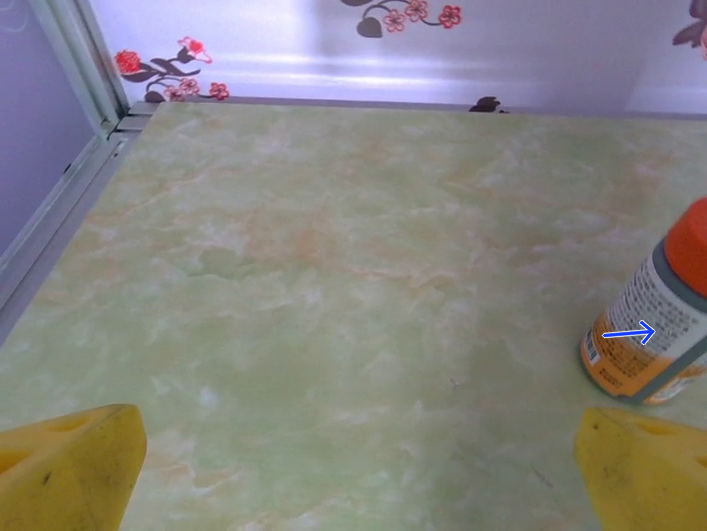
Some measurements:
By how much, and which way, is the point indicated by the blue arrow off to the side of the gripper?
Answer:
It's 137 millimeters right.
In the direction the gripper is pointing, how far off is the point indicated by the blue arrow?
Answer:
95 millimeters or so.
